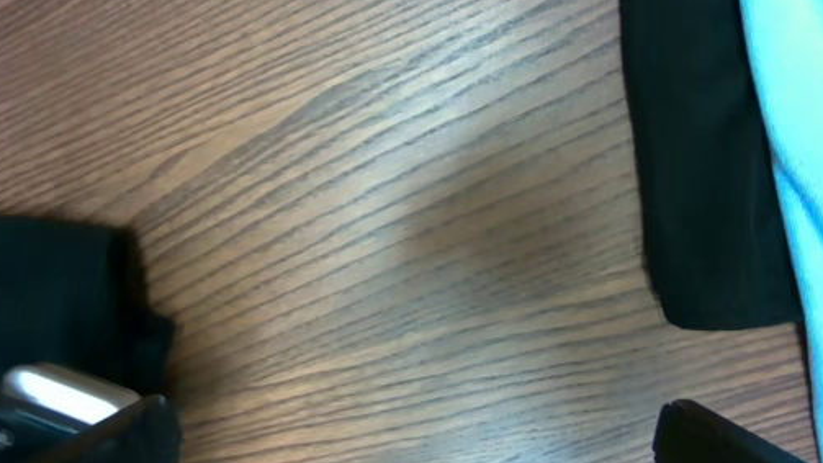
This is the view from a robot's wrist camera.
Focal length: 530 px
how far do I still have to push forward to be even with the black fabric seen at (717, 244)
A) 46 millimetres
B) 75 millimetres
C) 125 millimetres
C
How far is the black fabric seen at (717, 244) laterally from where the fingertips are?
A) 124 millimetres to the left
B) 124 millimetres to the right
B
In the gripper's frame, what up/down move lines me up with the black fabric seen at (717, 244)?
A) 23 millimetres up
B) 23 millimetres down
B
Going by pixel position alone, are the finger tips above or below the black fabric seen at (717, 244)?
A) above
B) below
B
